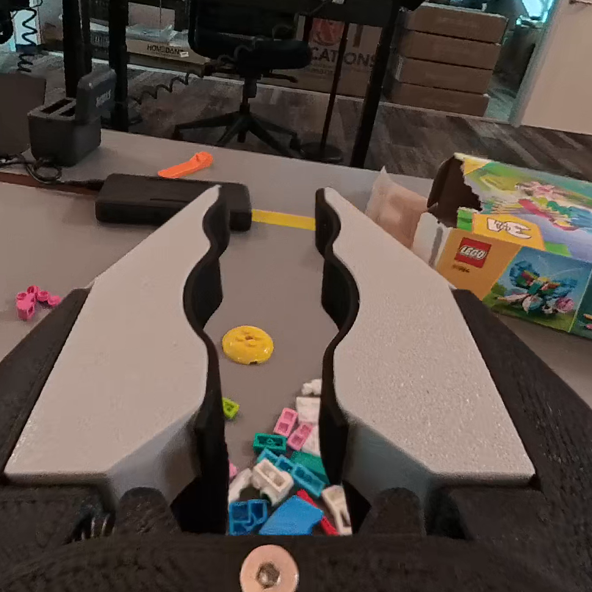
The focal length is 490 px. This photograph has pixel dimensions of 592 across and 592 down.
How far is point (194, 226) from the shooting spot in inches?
4.42

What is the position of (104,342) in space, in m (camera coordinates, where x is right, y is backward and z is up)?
(-0.033, -0.084, -0.007)

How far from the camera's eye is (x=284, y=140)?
2641mm

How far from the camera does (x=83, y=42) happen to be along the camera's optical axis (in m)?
1.496

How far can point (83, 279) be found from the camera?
0.337m

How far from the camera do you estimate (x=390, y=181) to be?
0.530 m

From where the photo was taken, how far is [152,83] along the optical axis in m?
3.268

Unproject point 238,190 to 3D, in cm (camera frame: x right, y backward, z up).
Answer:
(-5.5, -44.2, 10.1)

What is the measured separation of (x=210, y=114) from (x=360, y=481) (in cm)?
310.4

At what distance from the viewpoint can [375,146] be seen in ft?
9.456

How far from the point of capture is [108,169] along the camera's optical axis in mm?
483

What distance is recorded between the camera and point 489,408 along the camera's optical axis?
2.98 inches

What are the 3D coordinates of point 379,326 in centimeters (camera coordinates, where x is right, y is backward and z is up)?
(1.4, -8.8, -0.4)
